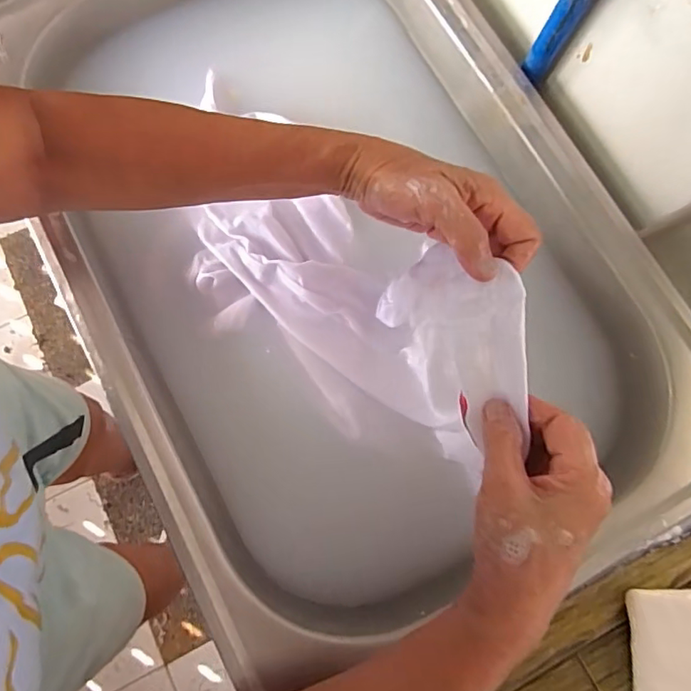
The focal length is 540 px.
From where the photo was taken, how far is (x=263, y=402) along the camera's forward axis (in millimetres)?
447

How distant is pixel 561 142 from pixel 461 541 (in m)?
0.31

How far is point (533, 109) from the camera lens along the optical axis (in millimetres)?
425

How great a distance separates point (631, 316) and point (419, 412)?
175 mm

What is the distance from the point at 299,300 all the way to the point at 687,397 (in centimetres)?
29.0

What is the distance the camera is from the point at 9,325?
3.791 feet

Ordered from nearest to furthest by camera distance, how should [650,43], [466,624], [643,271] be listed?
[466,624] → [650,43] → [643,271]

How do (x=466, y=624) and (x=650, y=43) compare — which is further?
(x=650, y=43)

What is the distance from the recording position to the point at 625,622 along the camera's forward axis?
38.1 centimetres

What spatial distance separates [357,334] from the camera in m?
0.44

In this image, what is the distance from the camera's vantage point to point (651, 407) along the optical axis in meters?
0.41

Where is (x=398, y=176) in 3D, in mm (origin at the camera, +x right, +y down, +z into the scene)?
(30, -102, 314)

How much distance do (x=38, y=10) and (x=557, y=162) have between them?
446mm

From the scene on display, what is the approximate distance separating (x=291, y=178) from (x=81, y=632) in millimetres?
478

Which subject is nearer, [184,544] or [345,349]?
[184,544]

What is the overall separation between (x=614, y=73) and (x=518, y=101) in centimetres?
6.7

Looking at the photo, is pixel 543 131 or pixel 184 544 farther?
pixel 543 131

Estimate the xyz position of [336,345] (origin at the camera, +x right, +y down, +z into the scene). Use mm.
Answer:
(-10, -3, 438)

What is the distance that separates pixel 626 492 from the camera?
397 millimetres

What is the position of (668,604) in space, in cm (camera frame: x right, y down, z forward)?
(20.0, 16.0, 37.2)

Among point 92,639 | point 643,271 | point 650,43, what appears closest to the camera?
point 650,43

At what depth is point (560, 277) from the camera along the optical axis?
1.509 ft

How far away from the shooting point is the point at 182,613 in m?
1.13
